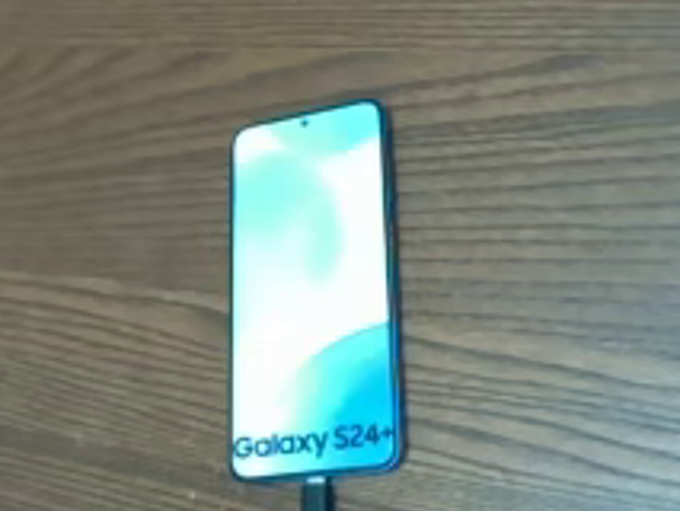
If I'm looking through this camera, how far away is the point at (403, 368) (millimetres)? 418
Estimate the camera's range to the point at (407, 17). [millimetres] 466
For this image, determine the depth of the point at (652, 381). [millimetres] 377
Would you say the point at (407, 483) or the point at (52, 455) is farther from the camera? point at (52, 455)
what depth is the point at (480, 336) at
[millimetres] 409
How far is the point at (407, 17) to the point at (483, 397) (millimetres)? 176
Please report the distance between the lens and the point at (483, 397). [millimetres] 402
